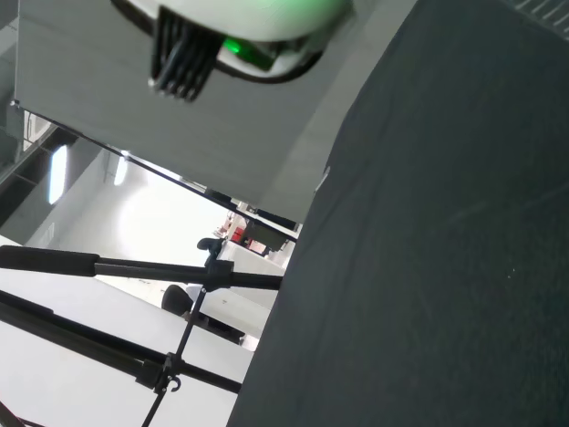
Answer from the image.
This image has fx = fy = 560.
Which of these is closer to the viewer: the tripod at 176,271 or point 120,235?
the tripod at 176,271

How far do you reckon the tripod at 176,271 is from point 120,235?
approximately 7.00 metres

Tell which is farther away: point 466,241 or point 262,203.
point 262,203

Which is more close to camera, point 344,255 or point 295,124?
point 344,255

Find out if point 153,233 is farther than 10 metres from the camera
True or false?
false

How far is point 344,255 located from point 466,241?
approximately 0.20 metres

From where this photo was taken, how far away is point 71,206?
approximately 7.42 metres

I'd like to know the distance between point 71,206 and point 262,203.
approximately 5.84 metres

